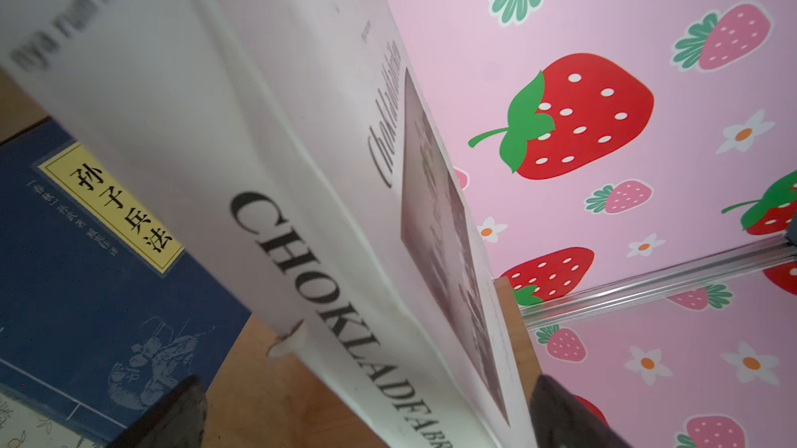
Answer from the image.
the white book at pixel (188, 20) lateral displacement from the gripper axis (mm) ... 27 to the left
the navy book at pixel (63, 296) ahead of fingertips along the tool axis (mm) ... 90
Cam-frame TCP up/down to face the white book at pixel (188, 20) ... up
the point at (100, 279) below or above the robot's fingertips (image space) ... above
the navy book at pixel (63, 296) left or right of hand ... left
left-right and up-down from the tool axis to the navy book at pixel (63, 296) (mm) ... 176 to the left and 43 down
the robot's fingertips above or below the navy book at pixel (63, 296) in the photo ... below
